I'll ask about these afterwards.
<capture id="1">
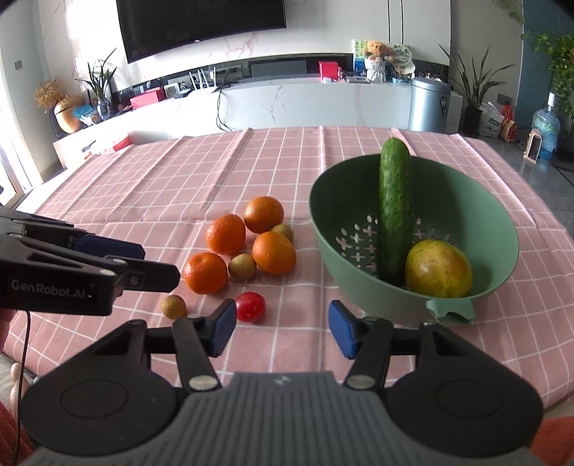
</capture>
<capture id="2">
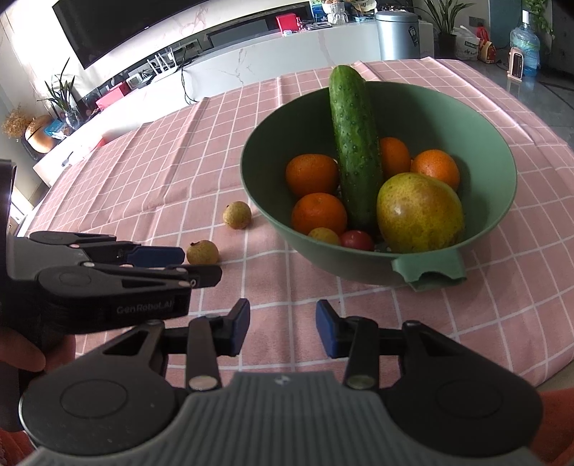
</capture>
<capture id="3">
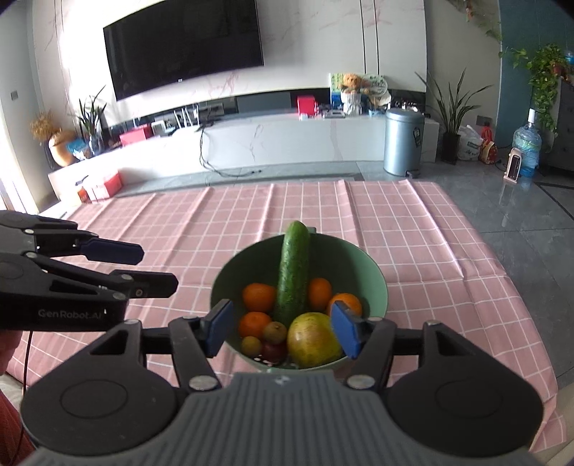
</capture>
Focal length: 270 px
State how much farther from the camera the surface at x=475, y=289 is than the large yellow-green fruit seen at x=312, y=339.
85 mm
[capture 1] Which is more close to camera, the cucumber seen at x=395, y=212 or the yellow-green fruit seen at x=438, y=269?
The yellow-green fruit
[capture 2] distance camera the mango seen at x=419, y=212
145 mm
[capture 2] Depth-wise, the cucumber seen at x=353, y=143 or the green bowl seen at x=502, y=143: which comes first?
The green bowl
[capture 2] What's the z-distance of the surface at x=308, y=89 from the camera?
415 mm
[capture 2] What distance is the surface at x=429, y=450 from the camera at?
32 mm
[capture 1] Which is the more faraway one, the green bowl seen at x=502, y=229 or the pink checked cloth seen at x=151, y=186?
The pink checked cloth
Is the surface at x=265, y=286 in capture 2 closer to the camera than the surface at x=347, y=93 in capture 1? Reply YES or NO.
YES
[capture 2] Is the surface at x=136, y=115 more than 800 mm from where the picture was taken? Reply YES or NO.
YES
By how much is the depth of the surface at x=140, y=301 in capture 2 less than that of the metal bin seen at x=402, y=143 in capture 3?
1293 mm
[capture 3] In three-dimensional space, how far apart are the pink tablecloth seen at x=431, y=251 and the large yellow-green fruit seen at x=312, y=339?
292 mm
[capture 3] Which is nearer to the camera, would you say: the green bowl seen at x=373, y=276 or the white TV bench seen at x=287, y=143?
The green bowl
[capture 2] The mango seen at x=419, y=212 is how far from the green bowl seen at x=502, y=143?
91 mm
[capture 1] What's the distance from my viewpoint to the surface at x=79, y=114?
1567 mm
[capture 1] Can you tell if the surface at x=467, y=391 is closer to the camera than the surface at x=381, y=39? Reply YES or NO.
YES
